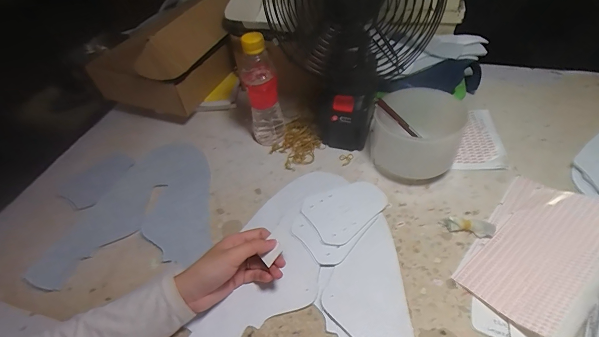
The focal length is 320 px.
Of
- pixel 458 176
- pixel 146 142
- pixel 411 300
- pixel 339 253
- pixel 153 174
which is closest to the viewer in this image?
pixel 411 300

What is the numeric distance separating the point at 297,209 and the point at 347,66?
21.8 cm

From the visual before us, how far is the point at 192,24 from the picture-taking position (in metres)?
0.623

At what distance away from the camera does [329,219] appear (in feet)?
1.444

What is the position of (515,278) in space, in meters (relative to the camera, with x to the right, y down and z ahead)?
(0.245, 0.125, 0.359)

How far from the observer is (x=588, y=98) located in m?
0.579

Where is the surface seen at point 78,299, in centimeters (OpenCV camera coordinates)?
(-28.6, 17.0, 40.8)

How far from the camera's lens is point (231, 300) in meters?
0.381

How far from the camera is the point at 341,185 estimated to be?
481mm

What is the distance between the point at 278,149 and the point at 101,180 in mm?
308

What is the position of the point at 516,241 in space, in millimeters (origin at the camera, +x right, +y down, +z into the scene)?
(268, 91, 391)

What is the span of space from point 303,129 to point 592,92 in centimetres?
54.4

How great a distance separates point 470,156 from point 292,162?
287 mm

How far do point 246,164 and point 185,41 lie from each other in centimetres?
32.1

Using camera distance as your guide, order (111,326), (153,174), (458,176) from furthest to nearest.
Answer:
(153,174) → (458,176) → (111,326)

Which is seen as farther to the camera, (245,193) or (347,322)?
(245,193)

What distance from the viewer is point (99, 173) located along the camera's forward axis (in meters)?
0.556

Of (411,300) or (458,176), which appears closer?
(411,300)

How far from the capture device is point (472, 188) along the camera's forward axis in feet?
1.537

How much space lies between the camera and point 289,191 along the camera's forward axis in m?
0.484

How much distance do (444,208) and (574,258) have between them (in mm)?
146

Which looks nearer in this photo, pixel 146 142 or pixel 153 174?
pixel 153 174

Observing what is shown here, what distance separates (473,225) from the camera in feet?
1.354
